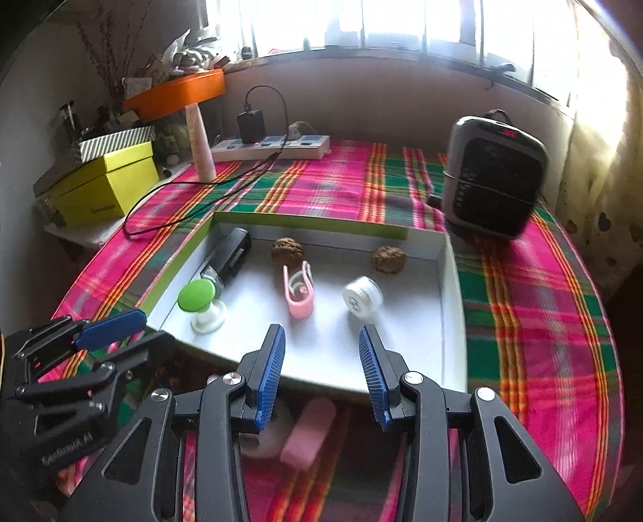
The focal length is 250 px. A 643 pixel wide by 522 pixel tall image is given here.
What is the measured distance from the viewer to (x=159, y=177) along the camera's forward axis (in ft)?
1.49

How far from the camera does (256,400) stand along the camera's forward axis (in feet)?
0.23

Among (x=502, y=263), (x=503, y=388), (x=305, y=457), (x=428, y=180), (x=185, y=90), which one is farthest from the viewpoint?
(x=185, y=90)

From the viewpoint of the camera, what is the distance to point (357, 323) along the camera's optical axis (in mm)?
187

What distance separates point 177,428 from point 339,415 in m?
0.11

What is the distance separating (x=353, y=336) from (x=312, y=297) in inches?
1.70

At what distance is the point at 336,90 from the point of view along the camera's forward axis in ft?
1.53

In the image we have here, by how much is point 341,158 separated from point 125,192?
1.377ft

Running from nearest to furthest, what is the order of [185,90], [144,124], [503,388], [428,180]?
[503,388] → [428,180] → [185,90] → [144,124]

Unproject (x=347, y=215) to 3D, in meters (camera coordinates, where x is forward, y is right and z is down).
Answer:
(0.286, 0.033, -0.064)

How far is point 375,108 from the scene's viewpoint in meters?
0.47

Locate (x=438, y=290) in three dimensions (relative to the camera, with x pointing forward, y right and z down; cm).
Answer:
(20.1, 10.6, 1.9)

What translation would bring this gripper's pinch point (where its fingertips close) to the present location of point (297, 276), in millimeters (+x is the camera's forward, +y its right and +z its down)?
(77, -20, -31)

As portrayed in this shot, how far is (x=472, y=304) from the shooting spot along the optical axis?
19.0cm

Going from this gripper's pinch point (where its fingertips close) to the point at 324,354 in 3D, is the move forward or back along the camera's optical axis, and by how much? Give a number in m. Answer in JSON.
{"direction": "forward", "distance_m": 0.042}

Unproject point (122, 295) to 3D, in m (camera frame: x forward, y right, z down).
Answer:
(0.222, -0.231, 0.031)

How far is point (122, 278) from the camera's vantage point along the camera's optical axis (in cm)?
24.0

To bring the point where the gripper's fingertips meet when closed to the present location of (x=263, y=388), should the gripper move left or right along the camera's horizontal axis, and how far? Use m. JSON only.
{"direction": "left", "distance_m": 0.020}

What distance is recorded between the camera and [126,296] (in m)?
0.22

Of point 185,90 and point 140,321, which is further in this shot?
point 185,90

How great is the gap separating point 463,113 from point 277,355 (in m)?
0.60

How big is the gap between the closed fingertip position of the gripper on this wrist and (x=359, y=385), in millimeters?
55

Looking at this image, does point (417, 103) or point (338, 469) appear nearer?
point (338, 469)

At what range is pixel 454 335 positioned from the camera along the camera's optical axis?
14.8 cm

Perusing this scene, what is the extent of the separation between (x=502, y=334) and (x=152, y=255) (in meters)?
0.39

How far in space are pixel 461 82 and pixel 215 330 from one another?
2.088 ft

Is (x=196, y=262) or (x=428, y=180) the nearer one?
(x=196, y=262)
